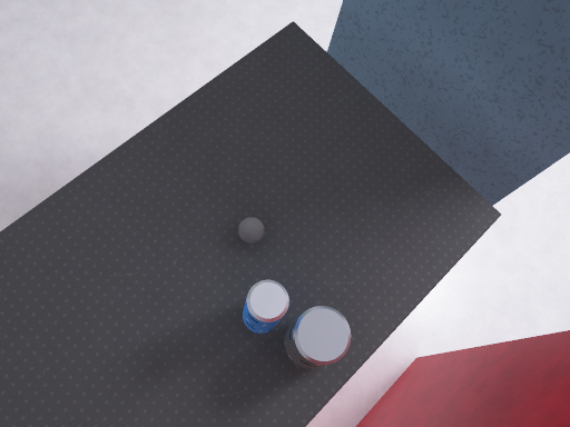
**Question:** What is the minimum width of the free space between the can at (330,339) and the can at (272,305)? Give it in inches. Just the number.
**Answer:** 0.7

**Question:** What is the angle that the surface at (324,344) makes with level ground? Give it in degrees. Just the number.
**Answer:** 0

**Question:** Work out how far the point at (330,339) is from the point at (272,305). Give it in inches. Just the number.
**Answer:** 3.5

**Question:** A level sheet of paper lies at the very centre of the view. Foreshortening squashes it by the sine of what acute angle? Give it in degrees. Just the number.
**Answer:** 69

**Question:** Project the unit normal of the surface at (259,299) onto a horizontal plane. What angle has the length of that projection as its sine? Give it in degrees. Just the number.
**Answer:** 0

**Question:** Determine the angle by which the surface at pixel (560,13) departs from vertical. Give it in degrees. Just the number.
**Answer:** 0

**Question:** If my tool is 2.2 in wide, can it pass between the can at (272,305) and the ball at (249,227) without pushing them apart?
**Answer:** Yep

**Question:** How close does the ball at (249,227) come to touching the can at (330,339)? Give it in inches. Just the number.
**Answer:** 5.1

